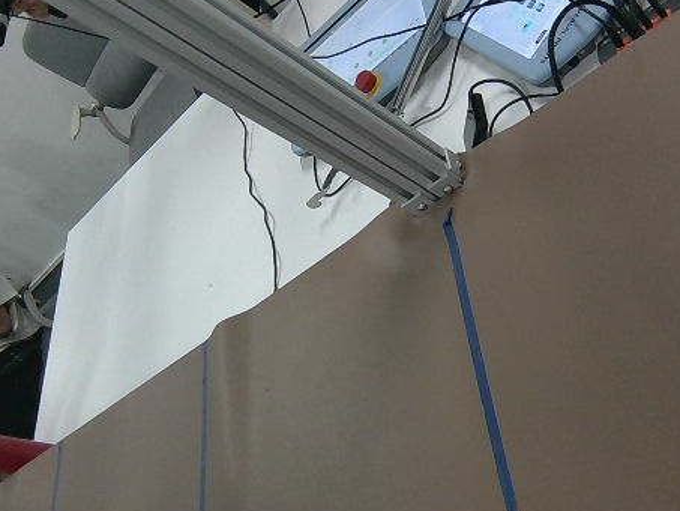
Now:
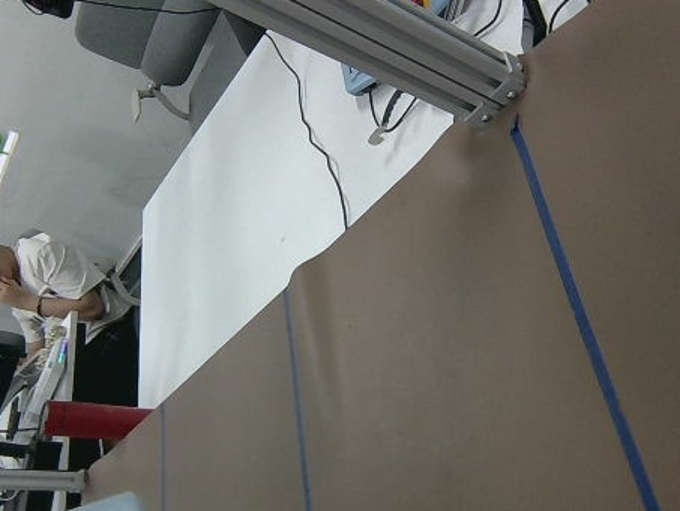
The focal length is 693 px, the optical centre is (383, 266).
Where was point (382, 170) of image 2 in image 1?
[317, 234]
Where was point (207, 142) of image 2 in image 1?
[145, 175]
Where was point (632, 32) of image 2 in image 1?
[563, 151]
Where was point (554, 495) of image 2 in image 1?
out of view
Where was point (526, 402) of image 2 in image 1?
[429, 490]
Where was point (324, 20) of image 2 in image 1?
[278, 101]
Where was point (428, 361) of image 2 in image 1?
[340, 436]
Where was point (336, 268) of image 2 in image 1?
[260, 329]
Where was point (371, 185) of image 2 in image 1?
[305, 248]
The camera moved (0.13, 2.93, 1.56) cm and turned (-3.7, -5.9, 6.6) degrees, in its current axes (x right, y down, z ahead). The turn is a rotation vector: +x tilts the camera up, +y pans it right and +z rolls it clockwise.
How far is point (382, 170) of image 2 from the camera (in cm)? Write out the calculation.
Same point in image 1: (317, 234)
Lens distortion: small
With the camera's turn undone = (317, 234) rotated by (3.7, 5.9, -6.6) degrees = (382, 193)
Parallax in y = 193 − 170 = 23 px
Pixels from centre = 193 − 266 = -73 px
Depth = (focal length × move down − pixels from centre × move ahead) ÷ parallax = (693 × 2.93 − (-73) × 1.56) ÷ 23 = (2030.49 − (-113.88)) ÷ 23 = 2144.37 ÷ 23 = 93.2 cm
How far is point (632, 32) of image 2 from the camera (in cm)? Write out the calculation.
Same point in image 1: (563, 151)
Lens distortion: small
With the camera's turn undone = (563, 151) rotated by (3.7, 5.9, -6.6) degrees = (627, 75)
Parallax in y = 75 − 32 = 43 px
Pixels from centre = 75 − 266 = -191 px
Depth = (focal length × move down − pixels from centre × move ahead) ÷ parallax = (693 × 2.93 − (-191) × 1.56) ÷ 43 = (2030.49 − (-297.96)) ÷ 43 = 2328.45 ÷ 43 = 54.1 cm
